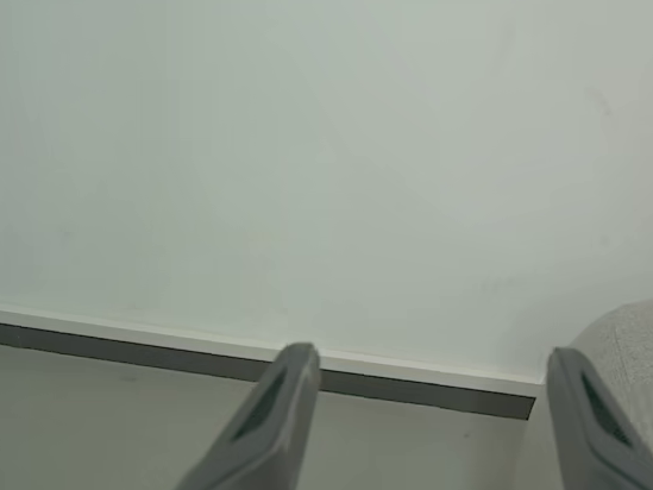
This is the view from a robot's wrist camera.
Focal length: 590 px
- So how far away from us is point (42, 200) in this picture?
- Roughly 81.1 cm.
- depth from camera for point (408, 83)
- Roughly 62.6 cm.
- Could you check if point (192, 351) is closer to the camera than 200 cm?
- Yes.
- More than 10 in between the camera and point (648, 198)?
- Yes.
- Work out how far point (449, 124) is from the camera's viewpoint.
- 62.9 cm.
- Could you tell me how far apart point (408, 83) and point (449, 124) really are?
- Just about 5.8 cm.
